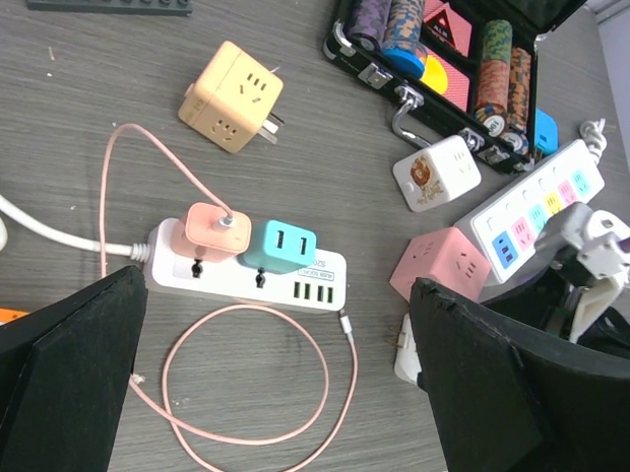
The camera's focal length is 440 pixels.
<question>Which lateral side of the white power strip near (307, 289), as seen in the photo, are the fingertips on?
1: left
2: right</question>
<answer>1</answer>
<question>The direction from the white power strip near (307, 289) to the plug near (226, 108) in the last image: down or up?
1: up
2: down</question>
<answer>1</answer>
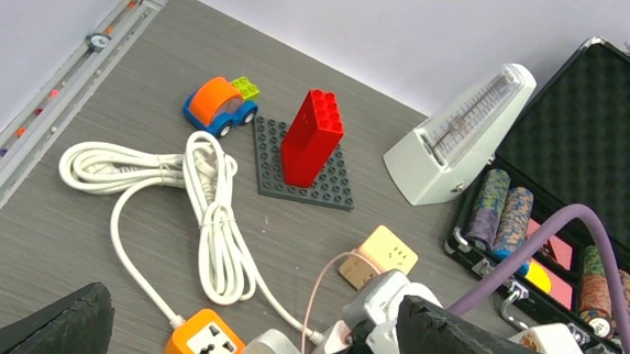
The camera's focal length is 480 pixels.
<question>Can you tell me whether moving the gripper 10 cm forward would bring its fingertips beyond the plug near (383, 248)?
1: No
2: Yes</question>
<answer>1</answer>
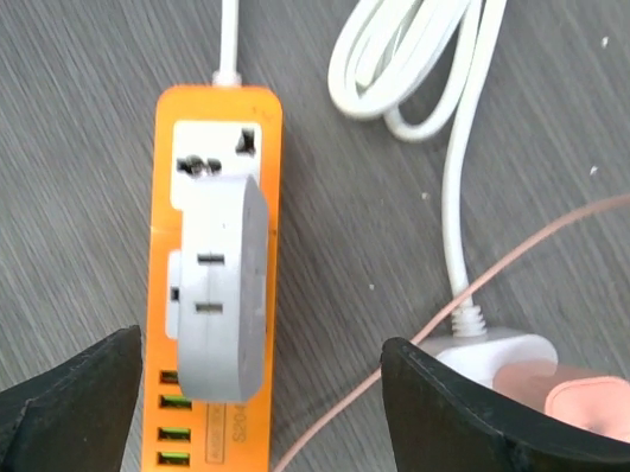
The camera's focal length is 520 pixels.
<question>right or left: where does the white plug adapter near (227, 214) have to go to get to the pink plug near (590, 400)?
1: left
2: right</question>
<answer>2</answer>
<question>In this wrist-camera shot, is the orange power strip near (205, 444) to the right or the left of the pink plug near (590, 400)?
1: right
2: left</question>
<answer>2</answer>
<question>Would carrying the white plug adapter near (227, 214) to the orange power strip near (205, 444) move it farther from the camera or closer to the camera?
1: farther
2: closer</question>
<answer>1</answer>
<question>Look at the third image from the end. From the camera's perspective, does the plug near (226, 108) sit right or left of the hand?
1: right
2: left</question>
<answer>2</answer>
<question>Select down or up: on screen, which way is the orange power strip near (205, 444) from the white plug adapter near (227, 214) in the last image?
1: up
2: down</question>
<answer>2</answer>
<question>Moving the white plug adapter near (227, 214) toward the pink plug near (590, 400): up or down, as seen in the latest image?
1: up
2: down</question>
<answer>2</answer>
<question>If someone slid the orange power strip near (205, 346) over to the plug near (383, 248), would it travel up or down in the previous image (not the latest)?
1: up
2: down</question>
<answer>1</answer>
